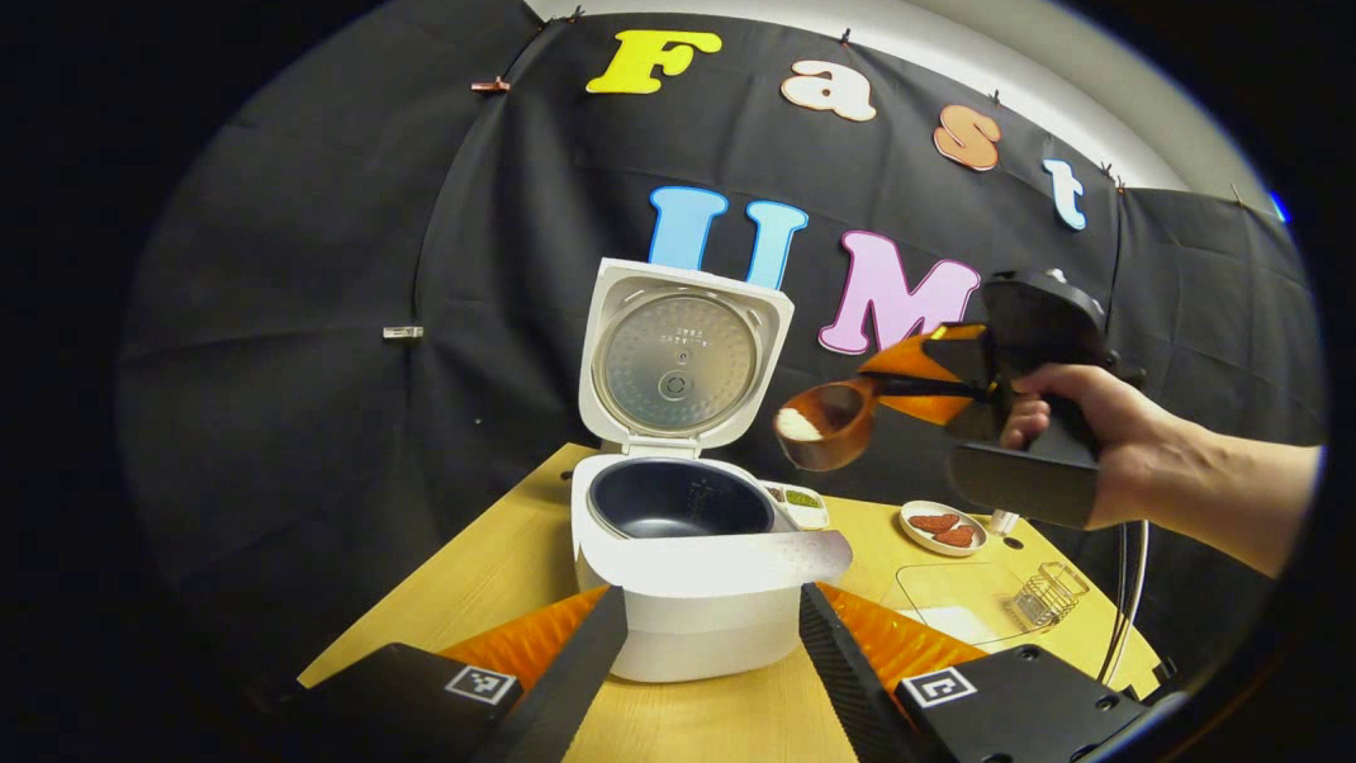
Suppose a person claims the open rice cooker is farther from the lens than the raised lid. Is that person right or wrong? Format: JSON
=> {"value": "wrong"}
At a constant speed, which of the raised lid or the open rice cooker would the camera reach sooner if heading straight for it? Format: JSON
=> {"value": "the open rice cooker"}
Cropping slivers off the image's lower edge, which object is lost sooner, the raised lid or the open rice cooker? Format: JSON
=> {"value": "the open rice cooker"}
